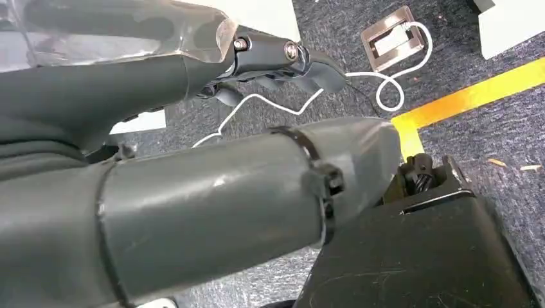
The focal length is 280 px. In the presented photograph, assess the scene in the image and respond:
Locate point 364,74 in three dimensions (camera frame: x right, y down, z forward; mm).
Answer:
(192, -178, 601)

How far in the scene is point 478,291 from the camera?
0.087 metres

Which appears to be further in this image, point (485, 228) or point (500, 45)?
point (500, 45)

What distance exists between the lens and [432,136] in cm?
52.9

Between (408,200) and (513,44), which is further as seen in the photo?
(513,44)

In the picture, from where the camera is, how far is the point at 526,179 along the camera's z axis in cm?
44.2

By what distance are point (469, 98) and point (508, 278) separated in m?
0.517

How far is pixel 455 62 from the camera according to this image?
517 mm

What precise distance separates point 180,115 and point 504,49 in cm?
95.0

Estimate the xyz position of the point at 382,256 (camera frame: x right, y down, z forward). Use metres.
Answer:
(0.049, 0.047, 0.127)

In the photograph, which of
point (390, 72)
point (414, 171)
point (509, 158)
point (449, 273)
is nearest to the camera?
point (449, 273)

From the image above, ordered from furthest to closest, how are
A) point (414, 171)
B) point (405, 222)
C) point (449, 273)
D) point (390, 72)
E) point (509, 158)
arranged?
point (390, 72) > point (509, 158) > point (414, 171) > point (405, 222) > point (449, 273)

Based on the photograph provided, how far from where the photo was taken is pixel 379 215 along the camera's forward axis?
0.164m

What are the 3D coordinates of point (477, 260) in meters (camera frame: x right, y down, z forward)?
(0.072, 0.038, 0.098)

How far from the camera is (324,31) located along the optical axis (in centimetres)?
69.9

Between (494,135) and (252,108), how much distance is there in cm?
57.9

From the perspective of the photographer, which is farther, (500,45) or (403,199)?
(500,45)

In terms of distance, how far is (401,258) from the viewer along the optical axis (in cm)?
11.9

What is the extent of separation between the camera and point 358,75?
62.9 cm

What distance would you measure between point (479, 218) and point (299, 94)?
633 millimetres

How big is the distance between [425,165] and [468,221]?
9.5 centimetres

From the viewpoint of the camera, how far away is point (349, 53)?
25.58 inches

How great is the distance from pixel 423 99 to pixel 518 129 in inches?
6.24
